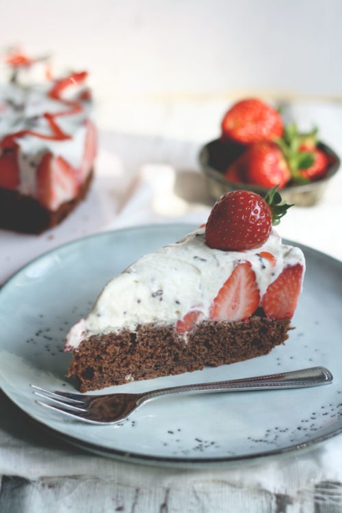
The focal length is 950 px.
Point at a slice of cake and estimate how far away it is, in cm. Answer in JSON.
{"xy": [194, 300], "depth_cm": 48.9}
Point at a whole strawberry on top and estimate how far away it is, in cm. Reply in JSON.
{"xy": [243, 219], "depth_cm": 48.4}
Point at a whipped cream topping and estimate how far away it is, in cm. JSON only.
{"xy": [176, 285], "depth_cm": 48.5}
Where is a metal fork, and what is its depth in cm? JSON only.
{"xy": [133, 401], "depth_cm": 45.9}
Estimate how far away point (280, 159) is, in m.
0.659
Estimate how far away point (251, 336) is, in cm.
50.8
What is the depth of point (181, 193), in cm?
71.6
